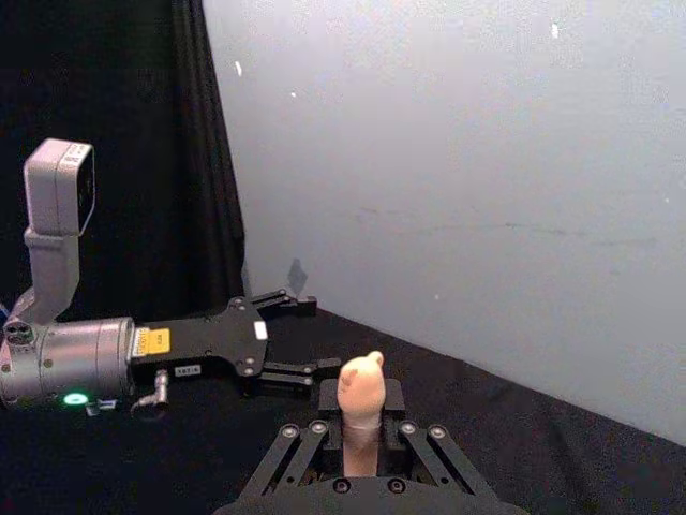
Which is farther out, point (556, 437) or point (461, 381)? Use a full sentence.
Of the two, point (556, 437) and point (461, 381), the farther is point (461, 381).
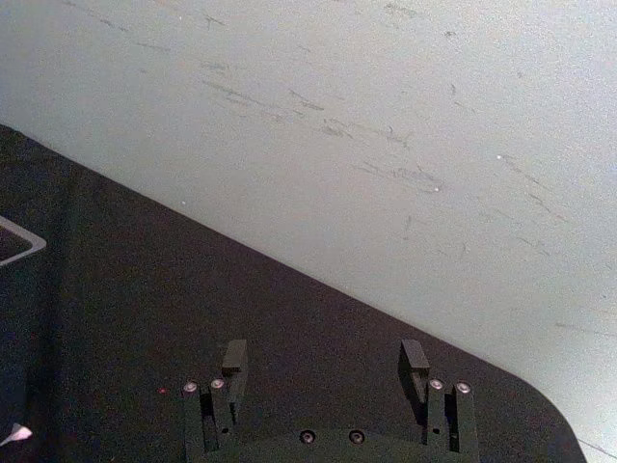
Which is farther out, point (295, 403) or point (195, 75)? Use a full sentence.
Of the two, point (295, 403) and point (195, 75), the farther is point (195, 75).
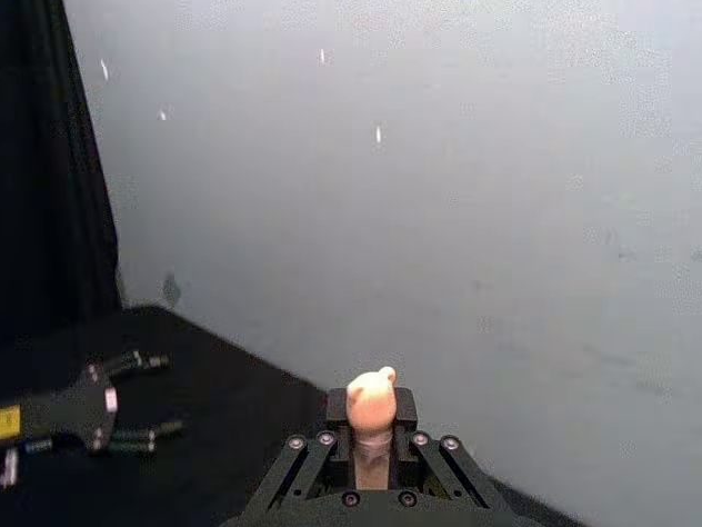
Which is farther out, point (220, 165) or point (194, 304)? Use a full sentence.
Of the two, point (220, 165) and point (194, 304), the farther is point (194, 304).
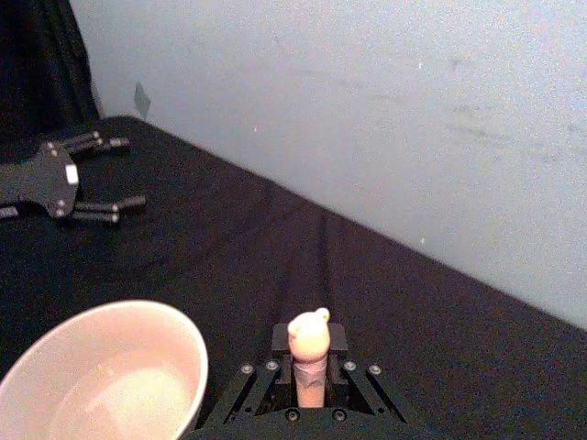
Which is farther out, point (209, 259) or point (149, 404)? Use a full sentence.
Of the two, point (209, 259) and point (149, 404), the farther is point (209, 259).
